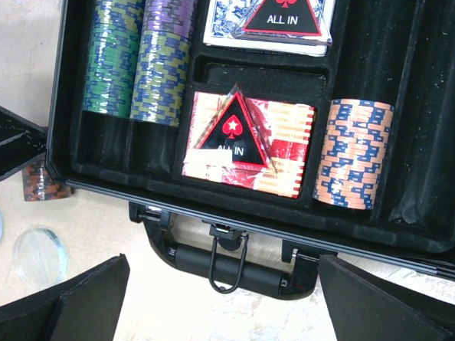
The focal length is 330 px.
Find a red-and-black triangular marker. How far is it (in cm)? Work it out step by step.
Location: (230, 135)
Opposite edges: (216, 119), (263, 151)
Apparent size = √((263 − 216)² + (151 − 119)²) = 57 px
Physical size ≈ 4.2 cm
Distance = focal length × physical size ÷ apparent size = 330 × 4.2 ÷ 57 = 24.3 cm
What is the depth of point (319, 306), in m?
0.265
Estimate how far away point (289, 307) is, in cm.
27.2
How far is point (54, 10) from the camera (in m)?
0.323
